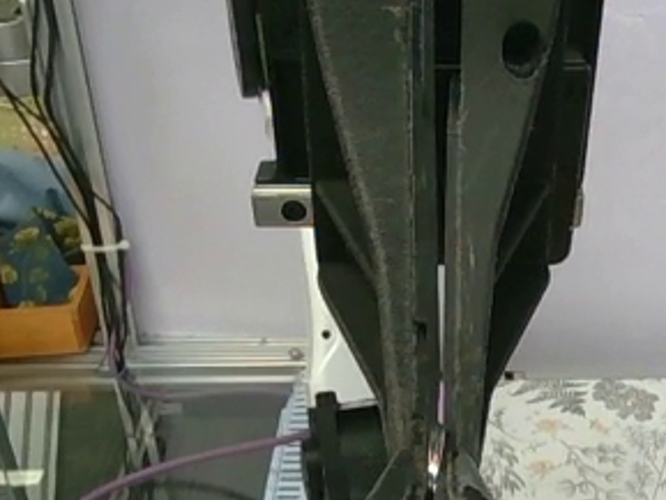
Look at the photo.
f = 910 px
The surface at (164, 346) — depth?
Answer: about 90.0 cm
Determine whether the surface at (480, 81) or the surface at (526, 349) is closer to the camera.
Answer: the surface at (480, 81)
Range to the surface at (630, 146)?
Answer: about 79.0 cm
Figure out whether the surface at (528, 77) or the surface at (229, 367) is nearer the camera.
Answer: the surface at (528, 77)
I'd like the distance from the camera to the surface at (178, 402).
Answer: about 84.1 cm
